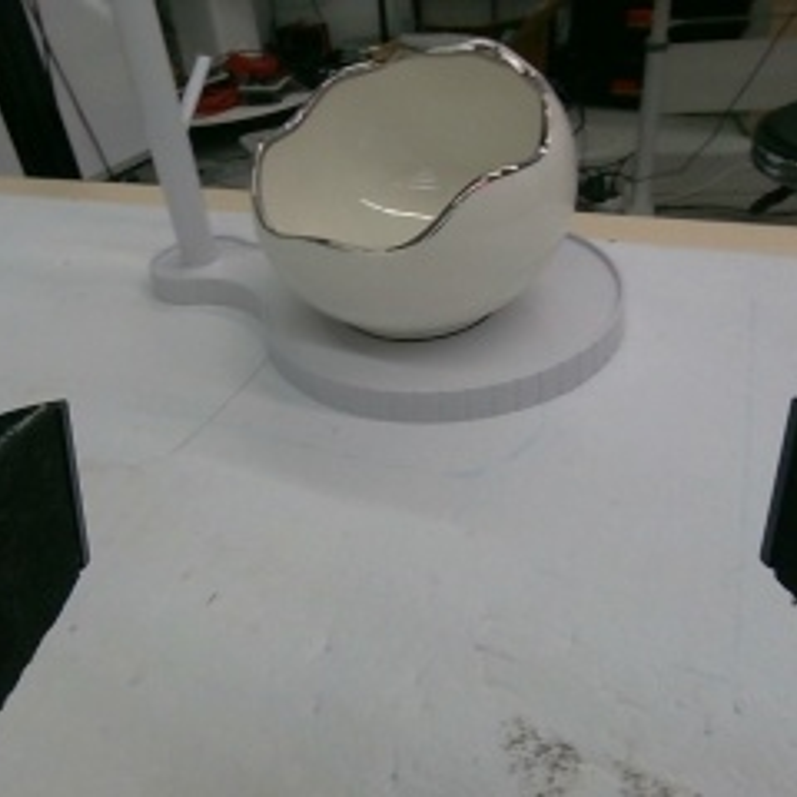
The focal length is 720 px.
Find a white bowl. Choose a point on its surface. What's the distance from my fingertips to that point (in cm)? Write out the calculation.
Where the fingertips would meet: pixel (401, 453), depth ≈ 11.2 cm
White bowl: pixel (416, 171), depth ≈ 34.4 cm
Forward = object depth − fingertip depth = 34.4 − 11.2 = 23.2 cm
Right of the fingertips ≈ 2.6 cm
Down from the fingertips ≈ -11.8 cm
Distance = √(forward² + right² + down²) = √(23.2² + 2.6² + (-11.8)²) = 26.2 cm
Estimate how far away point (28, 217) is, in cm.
53.6
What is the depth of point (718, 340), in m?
0.307
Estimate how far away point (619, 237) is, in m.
0.419
